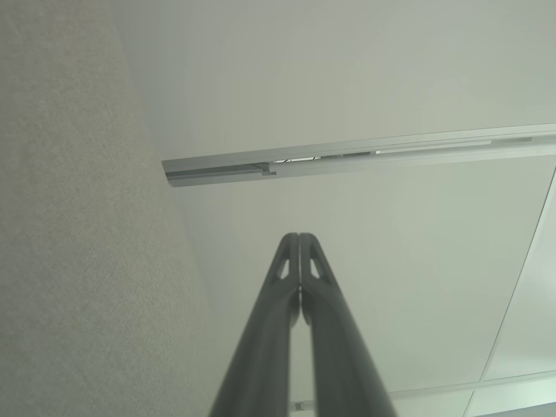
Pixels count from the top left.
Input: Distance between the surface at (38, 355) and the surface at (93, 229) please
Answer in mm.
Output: 91 mm
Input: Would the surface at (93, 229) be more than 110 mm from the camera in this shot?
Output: Yes
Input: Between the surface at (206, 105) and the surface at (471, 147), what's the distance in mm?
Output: 512 mm
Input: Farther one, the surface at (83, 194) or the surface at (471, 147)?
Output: The surface at (471, 147)
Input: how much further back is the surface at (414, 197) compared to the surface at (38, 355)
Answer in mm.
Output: 393 mm
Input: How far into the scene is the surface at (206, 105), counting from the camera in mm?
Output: 540 mm
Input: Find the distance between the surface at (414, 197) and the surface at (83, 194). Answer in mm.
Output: 547 mm
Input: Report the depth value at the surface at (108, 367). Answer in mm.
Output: 230 mm
